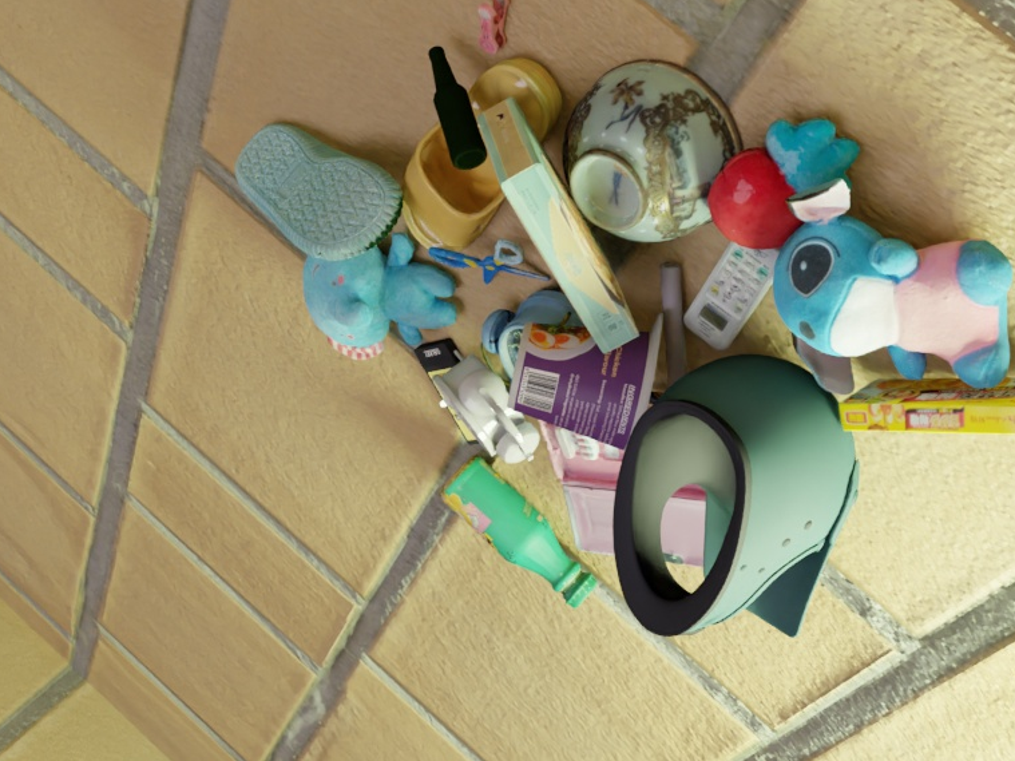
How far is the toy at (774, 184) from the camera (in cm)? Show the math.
Edges: (716, 227), (835, 125)
Actual size parallel to the image plane ≈ 12.6 cm
Size in the image = √((835 - 716)² + (227 - 125)²) = 157 px
Focal length ≈ 1230 px
Distance from the camera = focal length × actual size / size in the image = 1230 × 12.6 / 157 = 98.7 cm
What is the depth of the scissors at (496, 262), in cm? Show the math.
Edges: (428, 248), (549, 279)
Actual size parallel to the image plane ≈ 12.5 cm
Size in the image = √((549 - 428)² + (279 - 248)²) = 125 px
Distance from the camera = focal length × actual size / size in the image = 1230 × 12.5 / 125 = 123.0 cm
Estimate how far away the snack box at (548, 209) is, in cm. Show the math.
Edges: (485, 105), (624, 344)
Actual size parallel to the image plane ≈ 23.9 cm
Size in the image = √((624 - 485)² + (344 - 105)²) = 276 px
Distance from the camera = focal length × actual size / size in the image = 1230 × 23.9 / 276 = 106.5 cm
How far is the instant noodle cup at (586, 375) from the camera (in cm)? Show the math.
Edges: (510, 383), (654, 383)
Actual size parallel to the image plane ≈ 13.3 cm
Size in the image = 654 - 510 = 144 px
Distance from the camera = focal length × actual size / size in the image = 1230 × 13.3 / 144 = 113.6 cm
